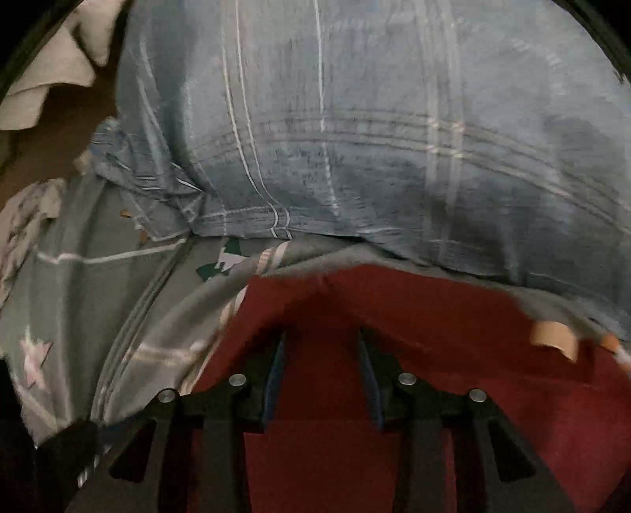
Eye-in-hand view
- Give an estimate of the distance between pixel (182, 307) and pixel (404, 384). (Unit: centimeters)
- It's about 18.2 centimeters.
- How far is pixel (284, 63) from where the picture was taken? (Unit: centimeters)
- Looks like 12.3 centimeters.
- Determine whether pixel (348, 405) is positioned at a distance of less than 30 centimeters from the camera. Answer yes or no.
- Yes
